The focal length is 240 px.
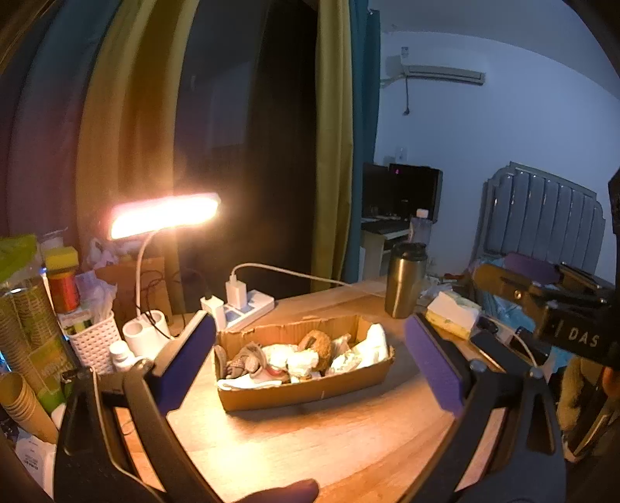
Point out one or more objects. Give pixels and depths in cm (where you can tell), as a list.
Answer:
- white basket (95,341)
- steel tumbler (404,279): 47.9 cm
- brown plush (315,344): 34.6 cm
- lit desk lamp (163,215): 21.6 cm
- tissue pack (451,312): 44.3 cm
- shallow cardboard box (310,393): 28.8 cm

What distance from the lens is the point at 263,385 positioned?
0.259m

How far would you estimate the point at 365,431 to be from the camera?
9.90 inches

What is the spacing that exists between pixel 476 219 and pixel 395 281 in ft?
5.962

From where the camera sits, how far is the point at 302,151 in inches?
40.36

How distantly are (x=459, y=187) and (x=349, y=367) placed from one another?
2.017 m

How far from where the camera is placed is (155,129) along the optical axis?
15.60 inches

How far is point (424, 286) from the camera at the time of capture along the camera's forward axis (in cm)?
64.7

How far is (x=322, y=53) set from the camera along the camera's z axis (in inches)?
31.48

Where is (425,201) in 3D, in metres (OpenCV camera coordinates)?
(0.912, -0.384, 1.665)

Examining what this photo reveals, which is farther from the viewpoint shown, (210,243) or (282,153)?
(282,153)

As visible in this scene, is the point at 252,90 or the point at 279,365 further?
the point at 252,90

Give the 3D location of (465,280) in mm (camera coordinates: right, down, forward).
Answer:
(1392, 271, 1770)

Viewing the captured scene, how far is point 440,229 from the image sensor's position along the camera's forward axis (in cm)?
191.0

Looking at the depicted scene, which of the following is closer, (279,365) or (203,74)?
(279,365)

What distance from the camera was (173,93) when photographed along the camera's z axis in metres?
0.376

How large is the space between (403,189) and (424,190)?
0.174 metres

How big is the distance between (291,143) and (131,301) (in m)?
0.920
